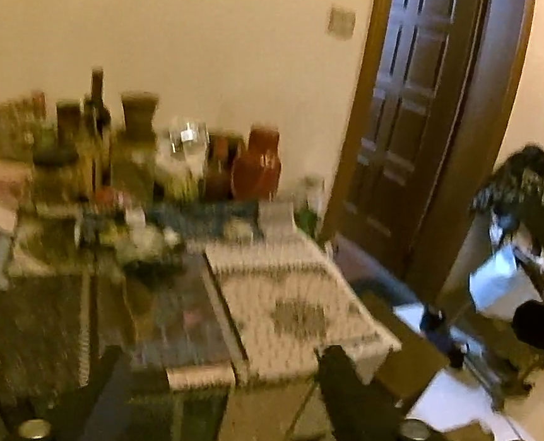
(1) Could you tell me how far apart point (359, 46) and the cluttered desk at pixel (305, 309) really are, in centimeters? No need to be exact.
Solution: My estimate is 89 centimeters.
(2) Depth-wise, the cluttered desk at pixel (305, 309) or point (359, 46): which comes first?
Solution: The cluttered desk at pixel (305, 309) is in front.
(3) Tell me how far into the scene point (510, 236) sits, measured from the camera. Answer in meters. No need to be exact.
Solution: Its depth is about 1.45 meters.
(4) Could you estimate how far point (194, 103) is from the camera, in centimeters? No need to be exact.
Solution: 103 centimeters.
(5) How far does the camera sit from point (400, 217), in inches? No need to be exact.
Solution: Roughly 82 inches.
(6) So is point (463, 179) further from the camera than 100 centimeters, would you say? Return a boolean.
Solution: True
